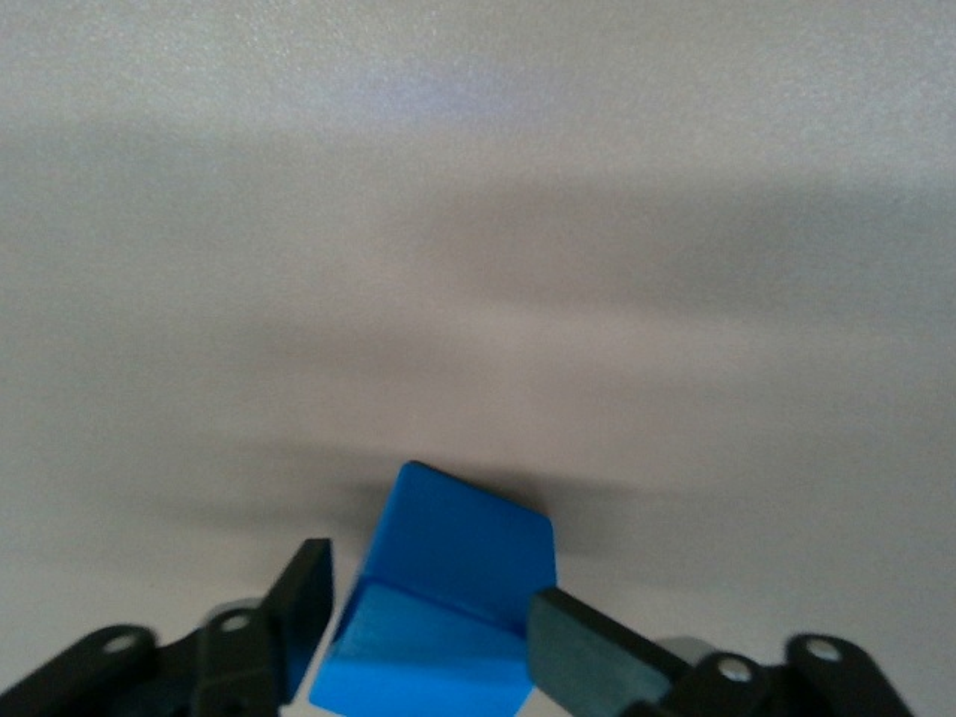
(1) distance from fingertips to the blue block at [429, 638] (mm)?
Solution: 38 millimetres
